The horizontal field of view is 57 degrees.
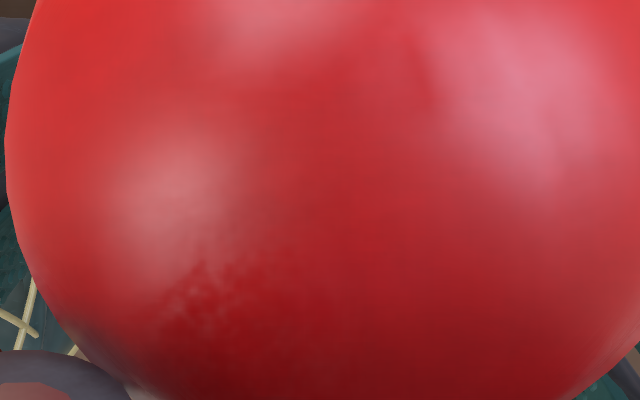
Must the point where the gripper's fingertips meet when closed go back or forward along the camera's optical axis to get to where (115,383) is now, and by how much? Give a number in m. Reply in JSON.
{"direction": "back", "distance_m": 0.087}

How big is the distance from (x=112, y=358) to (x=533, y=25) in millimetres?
33

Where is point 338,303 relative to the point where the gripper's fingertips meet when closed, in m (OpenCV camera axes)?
(0.002, 0.003, -0.098)

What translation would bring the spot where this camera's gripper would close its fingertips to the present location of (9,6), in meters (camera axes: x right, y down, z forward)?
(-0.429, -0.270, 0.678)

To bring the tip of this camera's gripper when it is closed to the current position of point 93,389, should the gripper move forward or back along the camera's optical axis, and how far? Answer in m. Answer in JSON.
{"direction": "back", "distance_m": 0.088}

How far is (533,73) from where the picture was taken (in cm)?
2.8

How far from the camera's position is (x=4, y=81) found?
9.2 cm

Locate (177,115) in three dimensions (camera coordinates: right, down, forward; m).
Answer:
(-0.007, -0.004, 0.028)

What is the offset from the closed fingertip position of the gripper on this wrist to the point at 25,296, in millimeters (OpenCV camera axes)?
(-372, 120, 610)

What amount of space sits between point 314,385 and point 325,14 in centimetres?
2.1

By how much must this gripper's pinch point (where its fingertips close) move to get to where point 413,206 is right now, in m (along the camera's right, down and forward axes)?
(0.005, -0.002, -0.100)

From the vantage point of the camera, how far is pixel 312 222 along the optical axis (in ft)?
0.10

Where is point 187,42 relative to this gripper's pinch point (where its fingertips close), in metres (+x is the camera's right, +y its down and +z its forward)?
(-0.006, -0.010, -0.101)

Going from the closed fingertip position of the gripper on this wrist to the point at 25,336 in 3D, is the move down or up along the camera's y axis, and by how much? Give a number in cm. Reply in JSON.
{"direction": "down", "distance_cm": 17.7}

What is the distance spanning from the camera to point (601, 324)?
0.114 ft

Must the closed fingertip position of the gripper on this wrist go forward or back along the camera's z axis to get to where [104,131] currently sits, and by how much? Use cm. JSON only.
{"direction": "back", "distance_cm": 9.9}

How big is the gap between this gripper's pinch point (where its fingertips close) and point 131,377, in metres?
0.09

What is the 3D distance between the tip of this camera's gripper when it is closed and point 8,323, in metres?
0.79

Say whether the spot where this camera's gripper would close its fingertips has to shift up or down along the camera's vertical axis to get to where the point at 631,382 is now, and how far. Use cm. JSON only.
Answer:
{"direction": "down", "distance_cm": 3.3}

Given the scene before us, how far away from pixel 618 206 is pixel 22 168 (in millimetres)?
34
